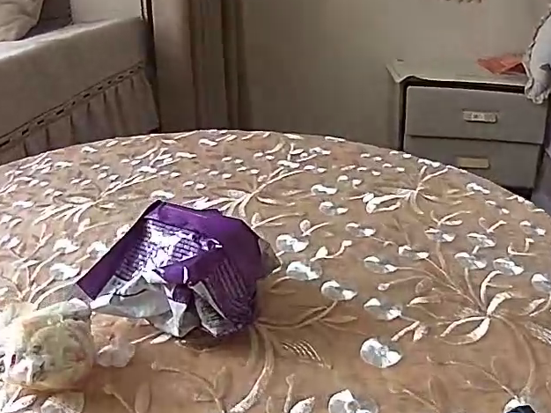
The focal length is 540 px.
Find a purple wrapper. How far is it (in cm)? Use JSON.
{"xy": [187, 269], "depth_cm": 28.4}
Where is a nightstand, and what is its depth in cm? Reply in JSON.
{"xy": [460, 114], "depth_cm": 147.5}
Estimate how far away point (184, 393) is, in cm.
27.7
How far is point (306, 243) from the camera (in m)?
0.413
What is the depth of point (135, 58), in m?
1.375
